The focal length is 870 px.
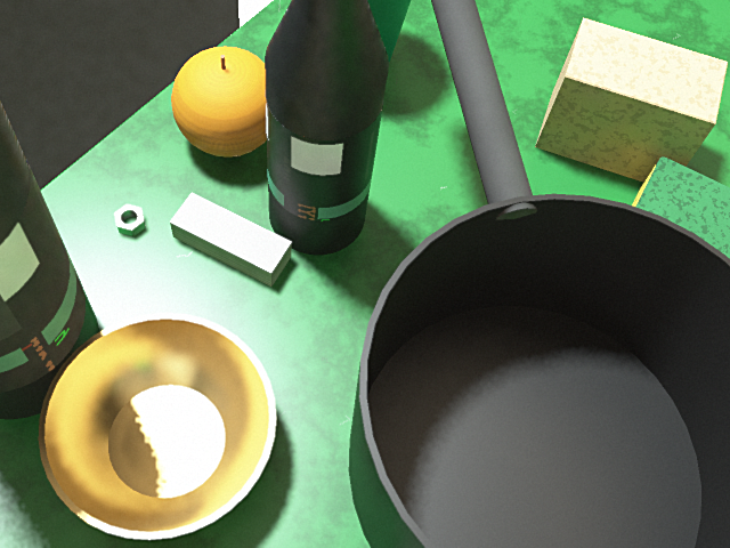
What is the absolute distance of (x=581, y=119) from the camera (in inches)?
21.35

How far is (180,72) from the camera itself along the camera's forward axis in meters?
0.520

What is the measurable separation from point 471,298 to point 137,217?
8.14 inches

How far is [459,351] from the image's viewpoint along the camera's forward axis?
19.73 inches

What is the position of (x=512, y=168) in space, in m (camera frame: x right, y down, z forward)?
(0.071, -0.051, 0.424)

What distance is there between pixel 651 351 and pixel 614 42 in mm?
187

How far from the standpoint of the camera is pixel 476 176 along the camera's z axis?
0.564m

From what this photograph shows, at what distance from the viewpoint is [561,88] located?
0.526m

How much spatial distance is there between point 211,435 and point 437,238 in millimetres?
166

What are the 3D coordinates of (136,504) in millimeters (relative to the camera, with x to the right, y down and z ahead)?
(-116, 117, 441)

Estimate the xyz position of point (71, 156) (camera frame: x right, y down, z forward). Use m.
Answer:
(-0.354, -0.141, 1.043)

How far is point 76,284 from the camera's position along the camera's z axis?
43.8cm

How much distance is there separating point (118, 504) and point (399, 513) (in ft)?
0.547

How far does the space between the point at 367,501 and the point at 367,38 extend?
21.1 centimetres

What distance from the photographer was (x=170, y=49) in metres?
1.077

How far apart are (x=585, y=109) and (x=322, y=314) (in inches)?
7.98

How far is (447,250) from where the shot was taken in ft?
1.408

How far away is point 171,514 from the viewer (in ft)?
1.428
